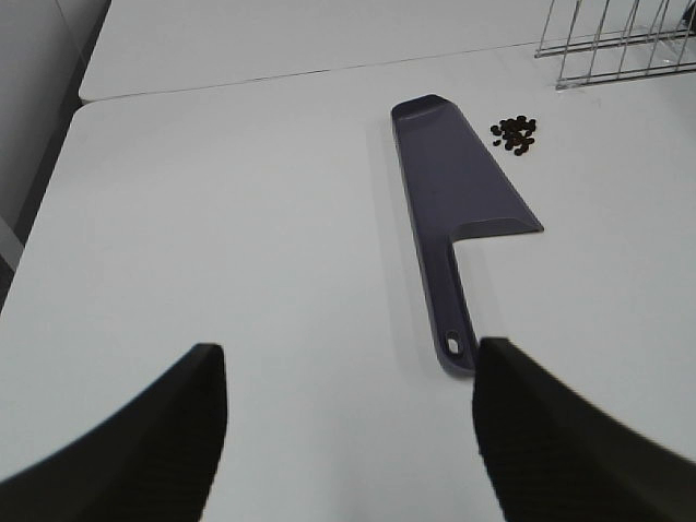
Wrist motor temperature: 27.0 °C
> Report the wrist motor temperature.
The wrist motor temperature is 27.0 °C.
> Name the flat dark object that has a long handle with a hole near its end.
a dustpan
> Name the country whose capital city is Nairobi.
Nairobi is the capital of Kenya.
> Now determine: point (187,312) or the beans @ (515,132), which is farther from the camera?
The beans @ (515,132)
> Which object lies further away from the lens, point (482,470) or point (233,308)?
Point (233,308)
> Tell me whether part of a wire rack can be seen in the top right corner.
Yes, part of a wire rack is visible in the top right corner.
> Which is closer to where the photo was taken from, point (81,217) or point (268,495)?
Point (268,495)
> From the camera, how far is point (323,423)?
37.7 cm
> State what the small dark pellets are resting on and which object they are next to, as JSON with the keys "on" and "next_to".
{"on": "white table", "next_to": "dustpan"}
